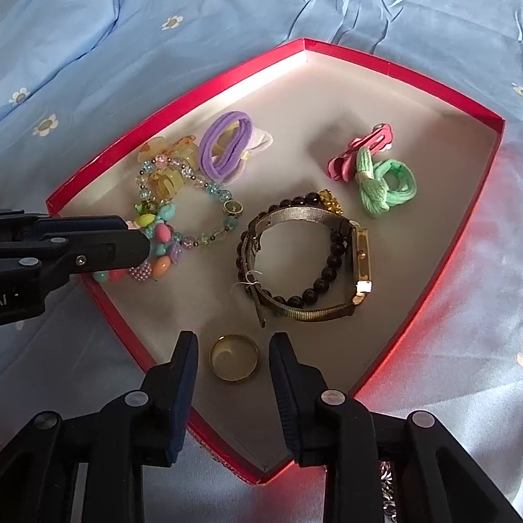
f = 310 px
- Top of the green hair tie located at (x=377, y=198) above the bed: 21 mm
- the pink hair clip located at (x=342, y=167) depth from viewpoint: 163 mm
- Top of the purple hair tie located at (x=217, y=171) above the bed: 32 mm
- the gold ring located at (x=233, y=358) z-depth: 132 mm
